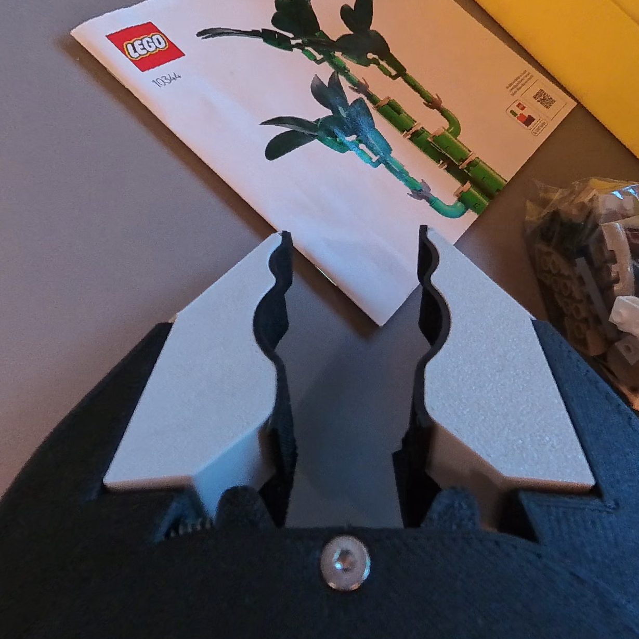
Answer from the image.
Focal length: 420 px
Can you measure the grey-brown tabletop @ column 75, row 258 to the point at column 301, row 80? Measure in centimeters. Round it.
13

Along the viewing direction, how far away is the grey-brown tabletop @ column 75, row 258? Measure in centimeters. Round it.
15

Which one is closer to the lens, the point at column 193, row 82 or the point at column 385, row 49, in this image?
point at column 193, row 82

